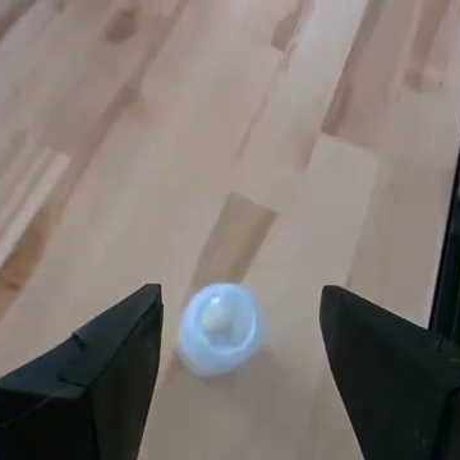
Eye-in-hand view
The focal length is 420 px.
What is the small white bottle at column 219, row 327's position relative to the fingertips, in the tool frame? The move is 0.8 centimeters left, 3.3 centimeters down and 4.0 centimeters forward.
